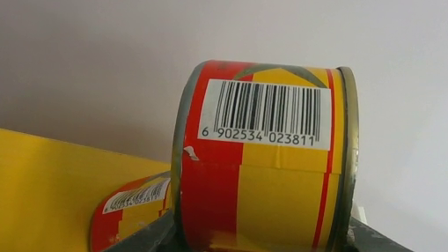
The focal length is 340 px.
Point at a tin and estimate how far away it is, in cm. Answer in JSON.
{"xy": [266, 140], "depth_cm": 9.6}
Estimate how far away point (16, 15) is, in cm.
28.0
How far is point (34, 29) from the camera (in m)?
0.29
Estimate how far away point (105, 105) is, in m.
0.33
